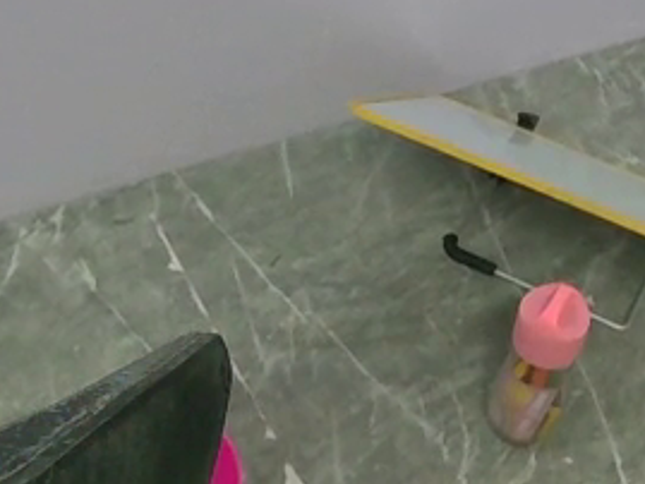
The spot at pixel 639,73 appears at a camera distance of 88.2 centimeters.
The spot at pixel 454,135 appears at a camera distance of 63.7 centimeters.
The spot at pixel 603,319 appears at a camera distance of 67.8 centimeters.
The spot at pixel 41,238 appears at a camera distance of 71.5 centimeters.
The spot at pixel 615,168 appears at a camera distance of 73.8 centimeters.
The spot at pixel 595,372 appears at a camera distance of 64.7 centimeters.
